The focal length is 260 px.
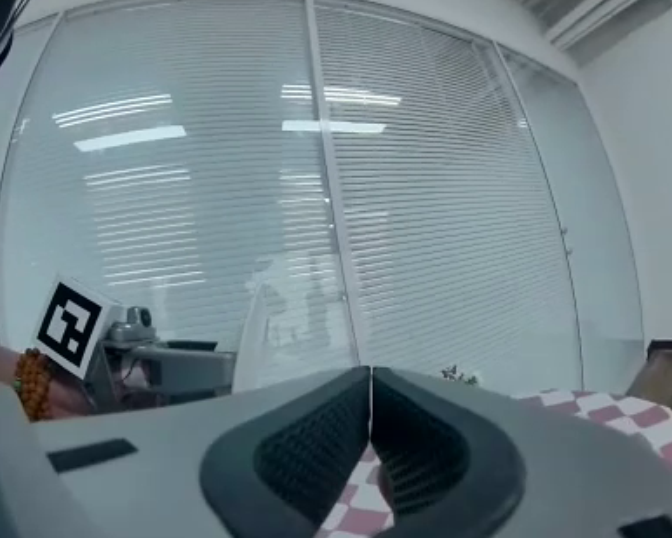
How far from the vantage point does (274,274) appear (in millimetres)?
704

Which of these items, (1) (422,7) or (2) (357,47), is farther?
(1) (422,7)

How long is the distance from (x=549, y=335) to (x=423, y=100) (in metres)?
1.138

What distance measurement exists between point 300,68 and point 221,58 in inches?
10.73

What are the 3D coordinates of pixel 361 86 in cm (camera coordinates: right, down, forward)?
(7.4, -65.6, 81.4)

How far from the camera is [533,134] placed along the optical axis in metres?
1.017

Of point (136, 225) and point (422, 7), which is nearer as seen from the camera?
point (136, 225)

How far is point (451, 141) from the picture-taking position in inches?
34.75

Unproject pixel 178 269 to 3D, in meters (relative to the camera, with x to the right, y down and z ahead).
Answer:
(-0.410, 0.006, 0.650)

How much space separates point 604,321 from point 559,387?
1.905ft

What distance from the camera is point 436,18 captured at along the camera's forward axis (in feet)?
3.063

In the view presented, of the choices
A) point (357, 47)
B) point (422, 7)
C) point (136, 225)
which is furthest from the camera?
point (422, 7)

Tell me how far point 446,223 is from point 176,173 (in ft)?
2.796

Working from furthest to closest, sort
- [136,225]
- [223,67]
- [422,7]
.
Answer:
[422,7]
[223,67]
[136,225]

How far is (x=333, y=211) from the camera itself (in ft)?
2.460

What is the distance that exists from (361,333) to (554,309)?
0.911 meters

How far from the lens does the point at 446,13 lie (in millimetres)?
959

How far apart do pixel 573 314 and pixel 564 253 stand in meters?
0.307

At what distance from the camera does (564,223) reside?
1010 millimetres

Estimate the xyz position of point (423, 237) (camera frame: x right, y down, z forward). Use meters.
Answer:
(0.283, -0.100, 0.812)

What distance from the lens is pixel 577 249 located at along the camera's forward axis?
1017 mm

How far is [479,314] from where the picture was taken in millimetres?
836
